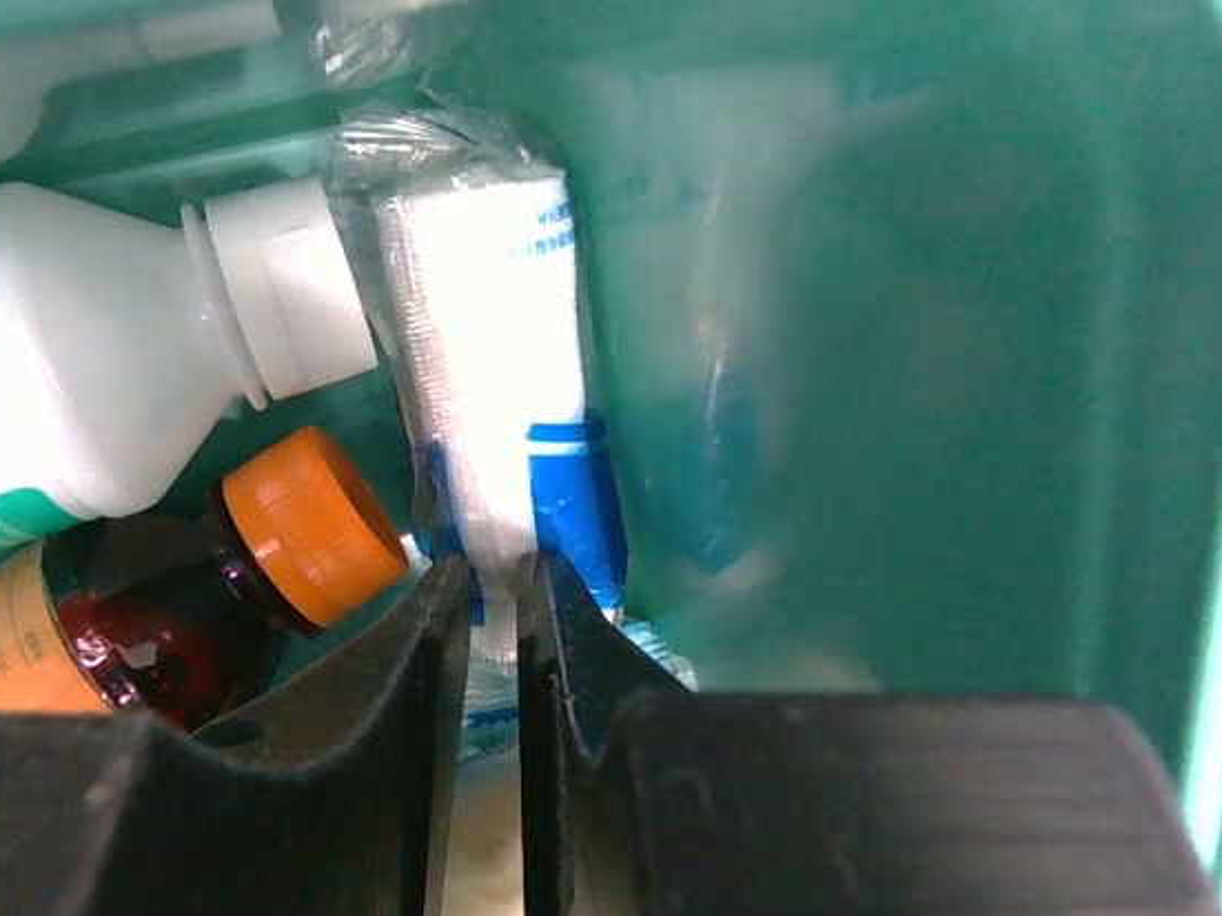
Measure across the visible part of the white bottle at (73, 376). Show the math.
Real size ≈ 4.2 cm
Endpoints: (16, 185), (114, 514)
Size in pixels = √((114 - 16)² + (514 - 185)²) = 343 px
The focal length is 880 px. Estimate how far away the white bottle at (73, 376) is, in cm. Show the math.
Distance = focal length × real size / size in pixels = 880 × 4.2 / 343 = 10.8 cm
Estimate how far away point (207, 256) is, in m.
0.111
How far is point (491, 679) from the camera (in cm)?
14.5
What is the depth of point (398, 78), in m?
0.121
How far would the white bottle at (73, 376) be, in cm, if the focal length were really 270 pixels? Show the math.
Distance = focal length × real size / size in pixels = 270 × 4.2 / 343 = 3.3 cm
